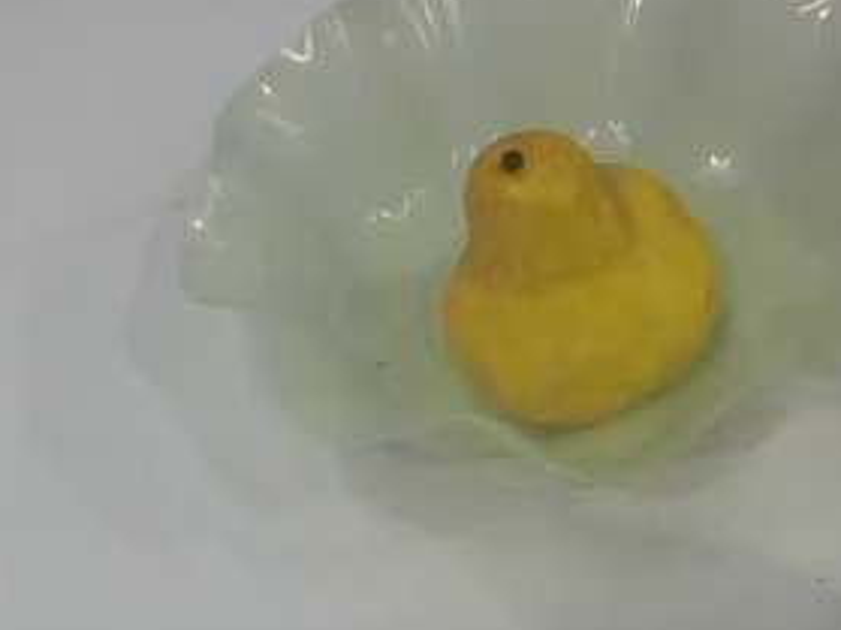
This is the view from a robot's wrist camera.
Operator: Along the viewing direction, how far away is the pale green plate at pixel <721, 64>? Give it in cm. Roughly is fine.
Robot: Around 47 centimeters.
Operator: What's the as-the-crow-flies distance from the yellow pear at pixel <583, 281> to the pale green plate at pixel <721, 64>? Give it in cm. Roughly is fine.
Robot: It's about 13 centimeters.
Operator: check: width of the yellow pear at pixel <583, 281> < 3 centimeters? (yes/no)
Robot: No
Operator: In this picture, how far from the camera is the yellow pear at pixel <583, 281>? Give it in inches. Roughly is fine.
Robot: Its depth is about 15 inches.
